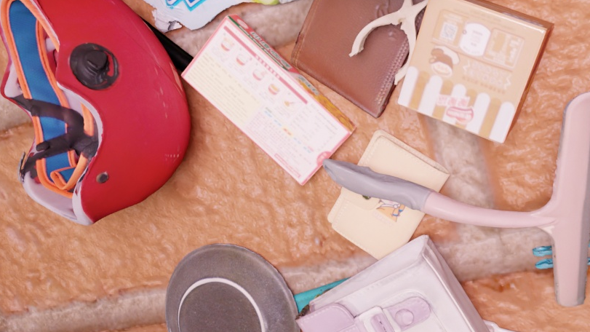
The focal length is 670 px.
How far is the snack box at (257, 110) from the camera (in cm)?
63.5
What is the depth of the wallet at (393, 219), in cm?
64.3
